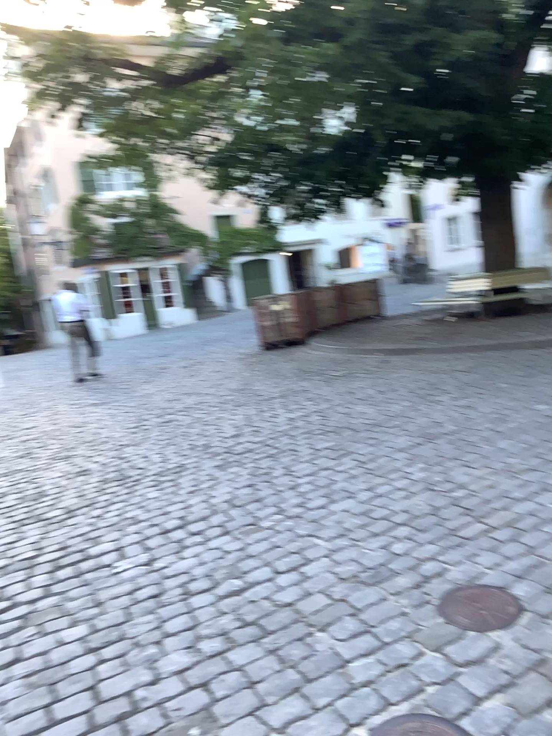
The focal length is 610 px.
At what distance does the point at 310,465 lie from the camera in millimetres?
4145

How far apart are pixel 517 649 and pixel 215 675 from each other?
1011 millimetres

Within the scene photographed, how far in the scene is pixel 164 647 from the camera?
2303mm

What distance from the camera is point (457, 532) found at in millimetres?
2891

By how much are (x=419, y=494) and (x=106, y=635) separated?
1.80 meters

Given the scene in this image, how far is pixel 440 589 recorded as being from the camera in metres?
2.41

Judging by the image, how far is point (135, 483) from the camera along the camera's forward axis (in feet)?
14.2

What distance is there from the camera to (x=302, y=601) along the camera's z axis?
247 centimetres

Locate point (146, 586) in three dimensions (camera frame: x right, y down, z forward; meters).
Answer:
(-0.59, 1.04, 2.79)

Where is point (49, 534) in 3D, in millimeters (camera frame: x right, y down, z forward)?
(-1321, 1023, 3561)

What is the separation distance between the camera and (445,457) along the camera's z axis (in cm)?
396

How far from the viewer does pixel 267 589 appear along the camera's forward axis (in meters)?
2.61

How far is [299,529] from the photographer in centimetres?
317

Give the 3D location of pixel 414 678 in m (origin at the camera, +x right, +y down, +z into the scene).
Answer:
(0.44, 1.01, 1.92)

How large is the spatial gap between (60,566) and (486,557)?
6.83ft

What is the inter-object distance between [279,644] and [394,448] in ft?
7.43
